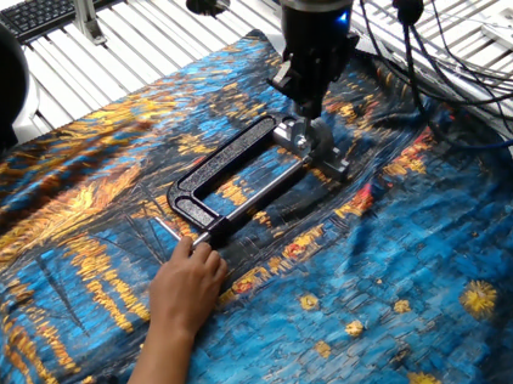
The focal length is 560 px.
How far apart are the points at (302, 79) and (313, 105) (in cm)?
4.2
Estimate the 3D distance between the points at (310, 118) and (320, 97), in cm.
2.9
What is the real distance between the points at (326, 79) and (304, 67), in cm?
5.1
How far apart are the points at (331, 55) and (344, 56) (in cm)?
3.9
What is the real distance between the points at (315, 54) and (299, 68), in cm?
2.3
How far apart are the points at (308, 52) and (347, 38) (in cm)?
7.3
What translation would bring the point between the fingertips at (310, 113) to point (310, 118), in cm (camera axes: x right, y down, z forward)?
-0.1, 0.9, -1.3
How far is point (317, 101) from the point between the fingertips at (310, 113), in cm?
2.3
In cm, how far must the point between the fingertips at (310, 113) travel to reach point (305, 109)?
2.6
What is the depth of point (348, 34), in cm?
65.5
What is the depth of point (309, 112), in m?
0.693
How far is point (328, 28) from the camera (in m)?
0.574
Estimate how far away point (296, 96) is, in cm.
64.7
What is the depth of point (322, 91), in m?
0.683
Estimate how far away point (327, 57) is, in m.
0.636
